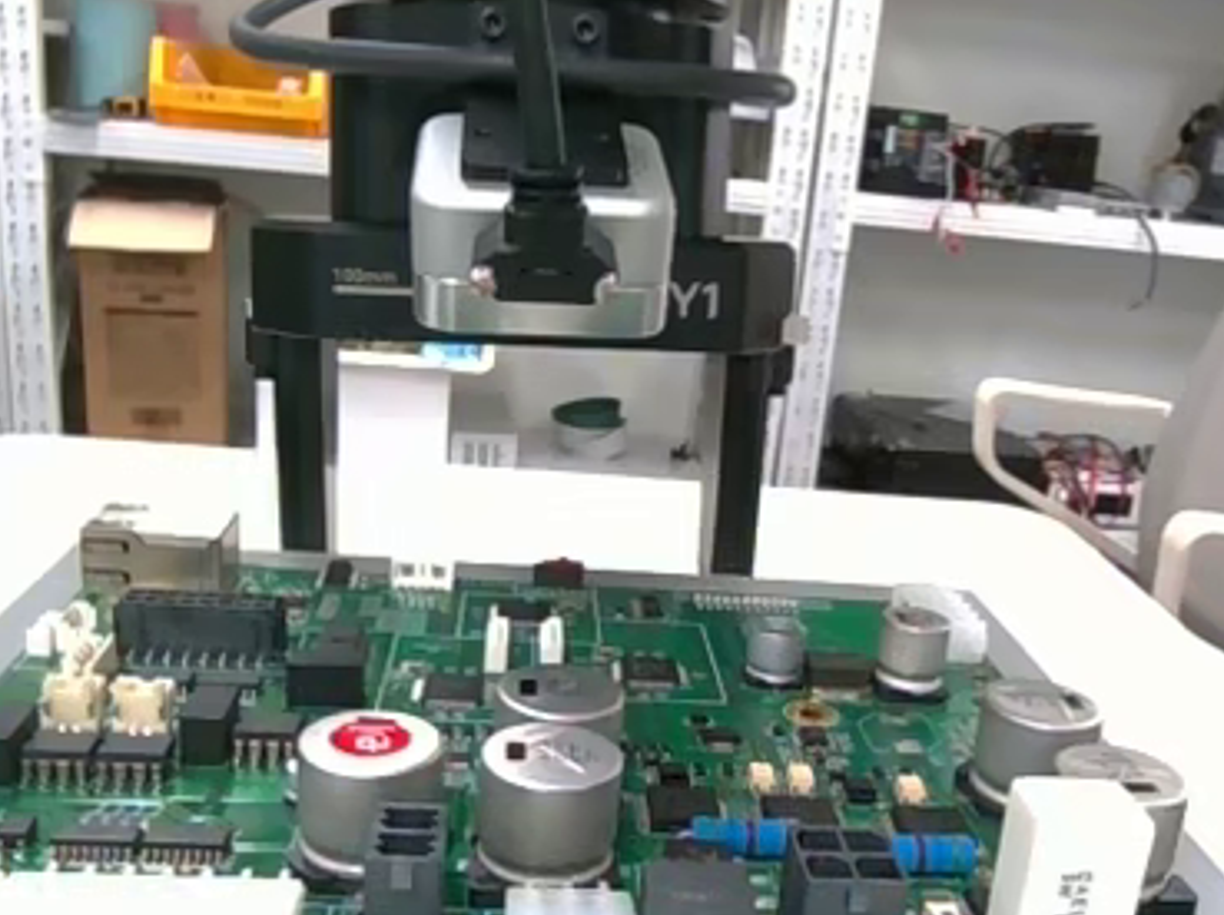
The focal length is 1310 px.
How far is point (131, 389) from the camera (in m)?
2.152
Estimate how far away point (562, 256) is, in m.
0.193
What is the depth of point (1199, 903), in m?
0.189
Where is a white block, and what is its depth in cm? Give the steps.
Pixel: (1069, 880)
Edge pixels: (993, 882), (1136, 908)
Size in pixels = √((1136 − 993)² + (908 − 882)²) = 145 px
Actual size ≈ 1.8 cm
Distance from the camera = focal length × actual size / size in pixels = 1310 × 1.8 / 145 = 16.3 cm
